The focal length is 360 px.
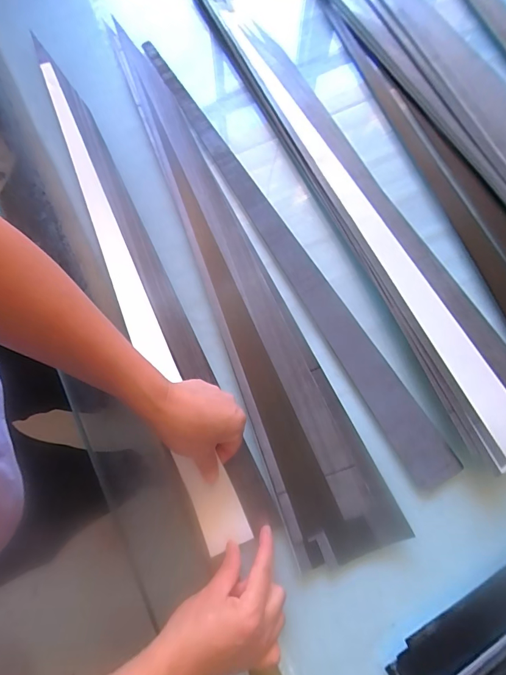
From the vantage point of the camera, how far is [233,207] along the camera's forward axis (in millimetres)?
501

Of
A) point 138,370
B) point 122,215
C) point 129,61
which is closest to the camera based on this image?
point 138,370

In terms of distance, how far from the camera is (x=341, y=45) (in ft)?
1.95

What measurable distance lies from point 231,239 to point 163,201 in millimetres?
116

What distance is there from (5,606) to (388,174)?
1431mm

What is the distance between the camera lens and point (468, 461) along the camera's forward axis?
413 millimetres

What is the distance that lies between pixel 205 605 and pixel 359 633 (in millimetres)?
177

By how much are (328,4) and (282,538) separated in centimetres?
84.4

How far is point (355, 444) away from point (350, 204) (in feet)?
1.12

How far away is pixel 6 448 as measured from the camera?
1.192ft

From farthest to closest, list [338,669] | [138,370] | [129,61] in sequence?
[129,61] > [338,669] > [138,370]

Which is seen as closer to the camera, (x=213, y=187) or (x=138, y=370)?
(x=138, y=370)

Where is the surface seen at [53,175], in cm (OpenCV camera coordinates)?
(-28.4, -23.1, 51.9)

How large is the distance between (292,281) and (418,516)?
1.021 ft

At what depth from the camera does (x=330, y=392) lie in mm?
430

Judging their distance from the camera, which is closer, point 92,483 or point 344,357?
point 344,357

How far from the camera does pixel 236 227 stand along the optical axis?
19.22 inches

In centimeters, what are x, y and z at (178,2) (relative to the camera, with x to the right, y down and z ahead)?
(-13.9, -62.6, 67.9)

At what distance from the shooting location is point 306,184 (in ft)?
1.66

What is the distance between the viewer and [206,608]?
12.64 inches

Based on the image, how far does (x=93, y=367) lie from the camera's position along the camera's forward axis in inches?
11.69

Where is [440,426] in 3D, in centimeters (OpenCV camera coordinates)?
(22.0, 10.5, 42.7)
